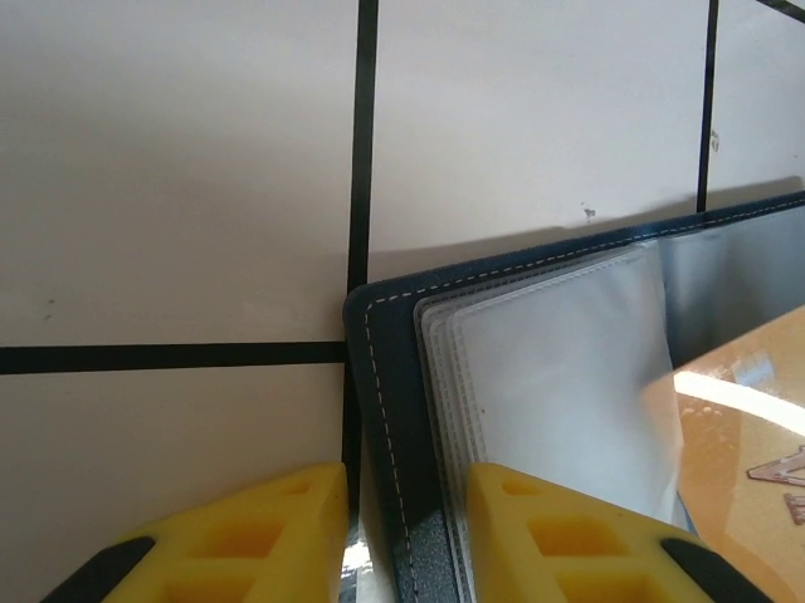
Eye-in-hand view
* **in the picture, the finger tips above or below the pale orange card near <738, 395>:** Below.
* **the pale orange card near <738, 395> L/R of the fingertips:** Right.
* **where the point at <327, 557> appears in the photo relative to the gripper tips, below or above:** Below.
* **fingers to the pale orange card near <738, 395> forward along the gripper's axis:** 0.026 m.
